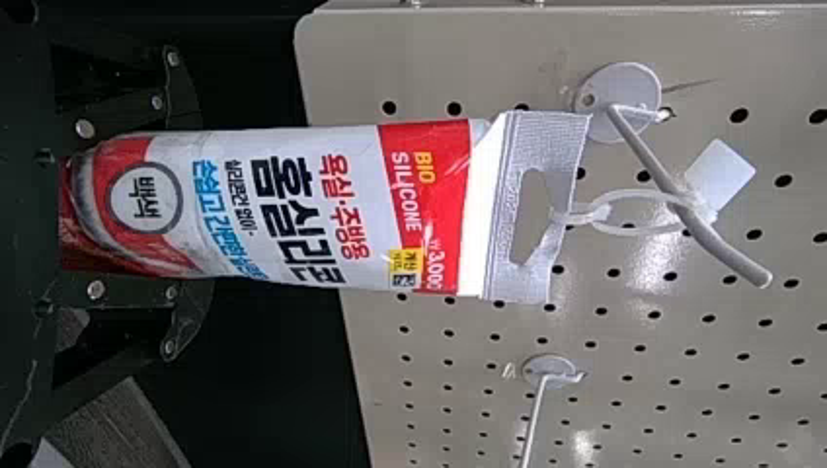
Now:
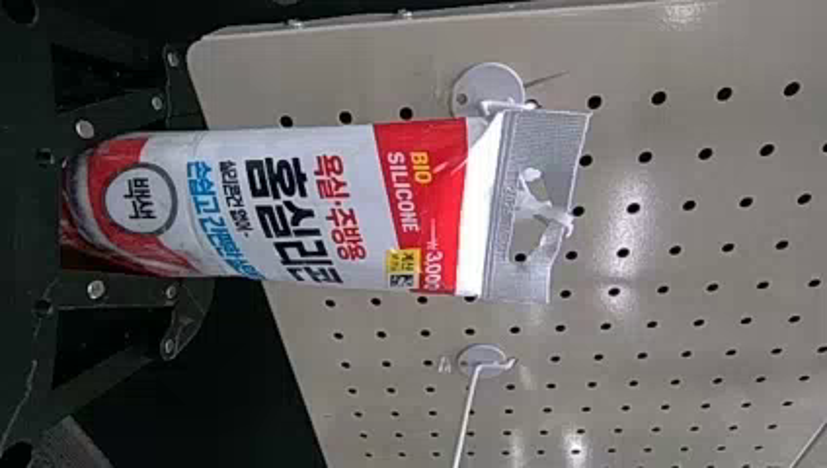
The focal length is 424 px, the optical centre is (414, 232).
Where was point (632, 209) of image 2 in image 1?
[753, 236]
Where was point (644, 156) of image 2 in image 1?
[782, 180]
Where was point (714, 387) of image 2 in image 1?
[797, 427]
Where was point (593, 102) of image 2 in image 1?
[738, 115]
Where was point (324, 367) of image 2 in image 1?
[384, 358]
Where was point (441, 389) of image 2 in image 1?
[500, 392]
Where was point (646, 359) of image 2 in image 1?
[728, 391]
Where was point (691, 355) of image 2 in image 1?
[779, 393]
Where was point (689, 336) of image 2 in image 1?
[782, 373]
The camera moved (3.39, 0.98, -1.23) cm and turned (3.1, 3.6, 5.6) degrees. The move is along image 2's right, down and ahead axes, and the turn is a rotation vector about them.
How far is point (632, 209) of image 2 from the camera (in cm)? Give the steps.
Same point in image 1: (753, 236)
Lens distortion: small
With the camera's turn undone = (753, 236) rotated by (-3.1, -3.6, -5.6) degrees = (711, 228)
Disparity in x = 711 - 632 = 79 px
Pixels from centre = 711 - 414 = 297 px
Depth = (focal length · move right - pixels from centre · move ahead) / disparity = (424 · 3.39 - 297 · (-1.23)) / 79 = (1437.36 - (-365.31)) / 79 = 1802.67 / 79 = 22.8 cm
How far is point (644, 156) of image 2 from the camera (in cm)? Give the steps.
Same point in image 1: (782, 180)
Lens distortion: small
With the camera's turn undone = (782, 180) rotated by (-3.1, -3.6, -5.6) degrees = (730, 173)
Disparity in x = 730 - 644 = 86 px
Pixels from centre = 730 - 414 = 316 px
Depth = (focal length · move right - pixels from centre · move ahead) / disparity = (424 · 3.39 - 316 · (-1.23)) / 86 = (1437.36 - (-388.68)) / 86 = 1826.04 / 86 = 21.2 cm
